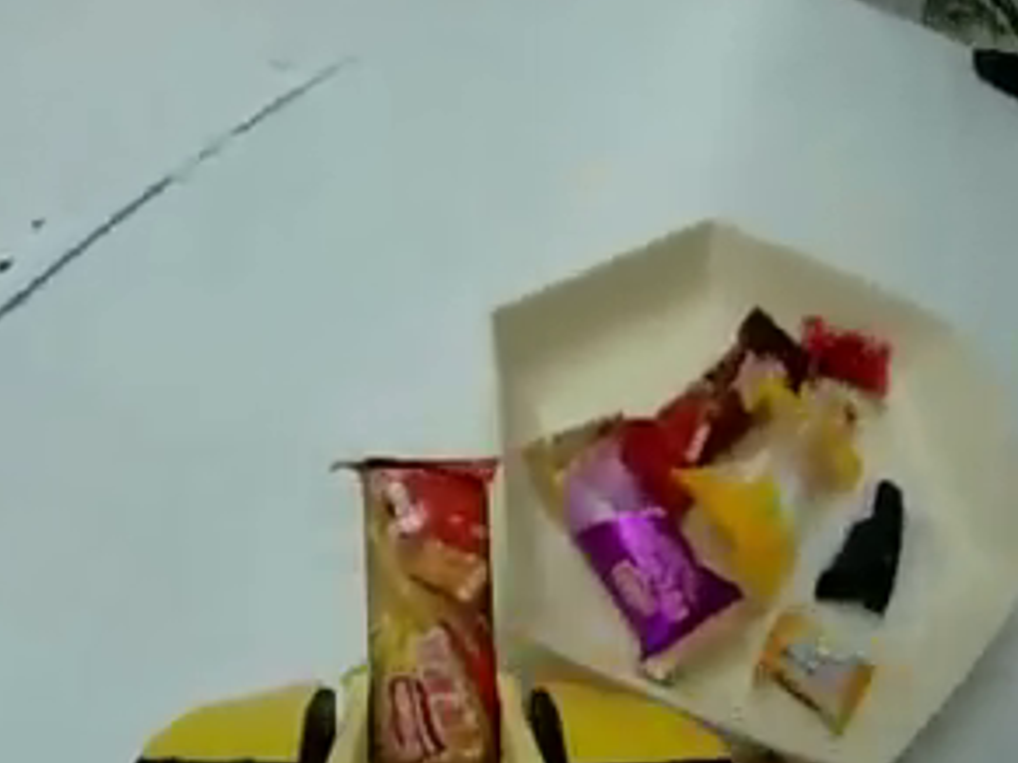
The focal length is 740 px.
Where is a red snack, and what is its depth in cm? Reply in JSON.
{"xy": [432, 649], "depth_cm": 13.6}
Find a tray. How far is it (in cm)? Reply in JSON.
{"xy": [998, 463], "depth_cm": 21.4}
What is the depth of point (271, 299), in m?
0.32
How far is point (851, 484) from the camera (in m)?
0.24
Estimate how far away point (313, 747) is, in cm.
8.8
